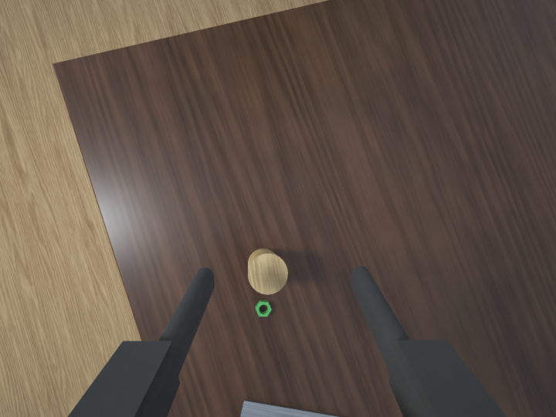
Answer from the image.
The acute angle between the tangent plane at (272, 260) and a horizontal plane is 0 degrees.
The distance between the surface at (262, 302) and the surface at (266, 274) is 8.1 cm.
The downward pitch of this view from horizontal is 81 degrees.
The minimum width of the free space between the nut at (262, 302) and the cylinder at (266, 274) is 2.5 cm.
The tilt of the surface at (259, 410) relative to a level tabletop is 0 degrees.
